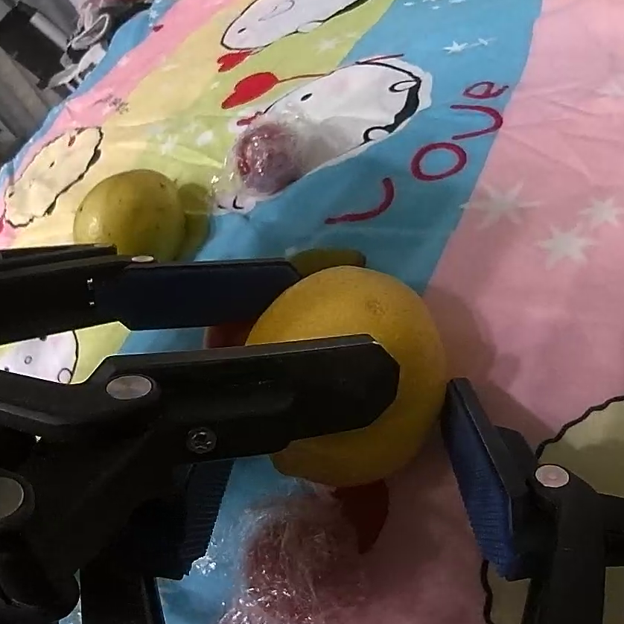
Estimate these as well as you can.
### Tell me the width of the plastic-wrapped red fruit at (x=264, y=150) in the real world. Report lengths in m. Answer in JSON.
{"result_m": 0.029}

